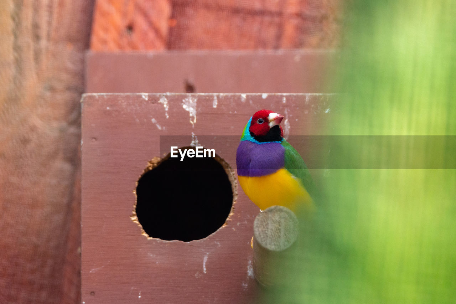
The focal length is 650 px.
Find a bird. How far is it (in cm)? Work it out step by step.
Position in the image: (272, 165)
Edges: (250, 118), (295, 211)
Apparent span = √((295 − 250)² + (211 − 118)²) = 103 px
True span ≈ 8.2 cm
Distance = focal length × true span / apparent span = 650 × 8.2 / 103 = 51.7 cm
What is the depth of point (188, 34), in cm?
59.4
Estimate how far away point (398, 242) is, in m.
0.245
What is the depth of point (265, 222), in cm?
36.1
